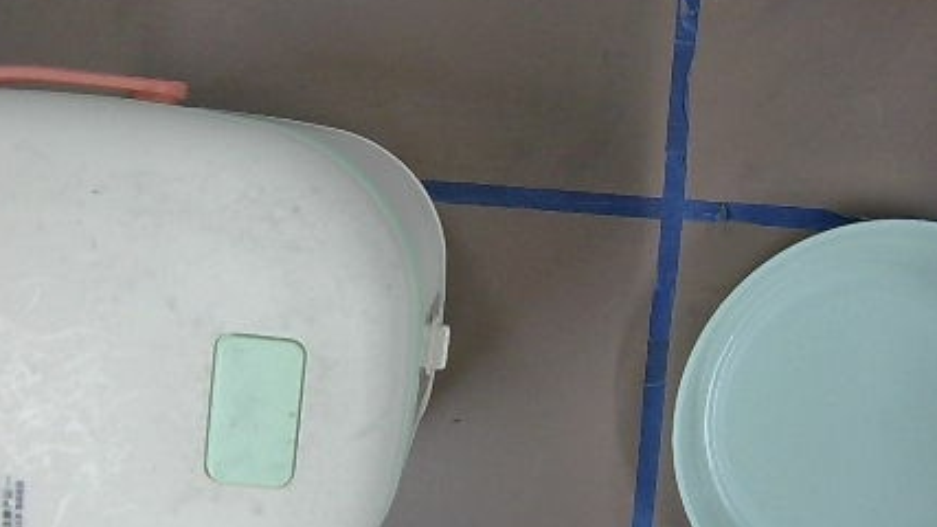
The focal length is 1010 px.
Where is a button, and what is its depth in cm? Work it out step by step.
Pixel: (257, 369)
Edges: (248, 483), (262, 337)
Apparent size = √((262 - 248)² + (483 - 337)²) = 147 px
Physical size ≈ 4.4 cm
Distance from the camera = focal length × physical size / apparent size = 1010 × 4.4 / 147 = 30.2 cm
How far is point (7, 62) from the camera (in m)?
0.465
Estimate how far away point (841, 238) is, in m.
0.464
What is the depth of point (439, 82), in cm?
47.1
